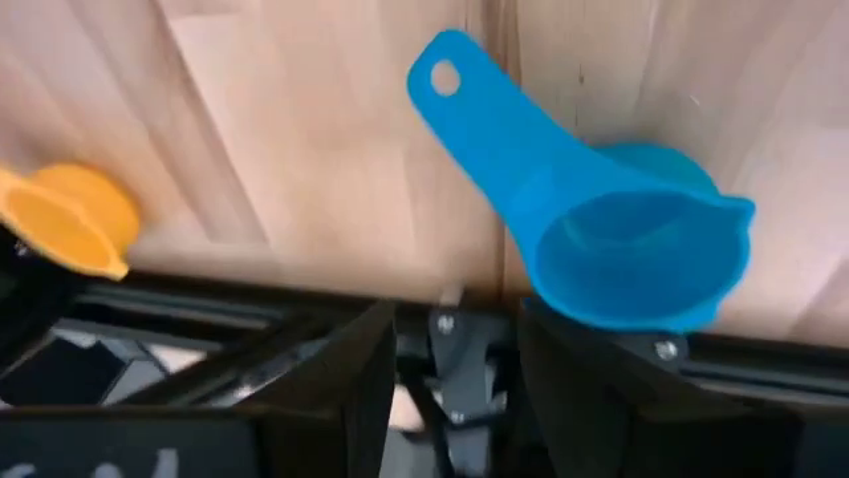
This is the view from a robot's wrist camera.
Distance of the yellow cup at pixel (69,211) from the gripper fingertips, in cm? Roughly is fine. 25 cm.
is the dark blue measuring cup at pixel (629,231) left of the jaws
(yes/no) No.
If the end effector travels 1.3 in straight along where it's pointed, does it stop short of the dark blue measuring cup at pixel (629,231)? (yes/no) Yes.
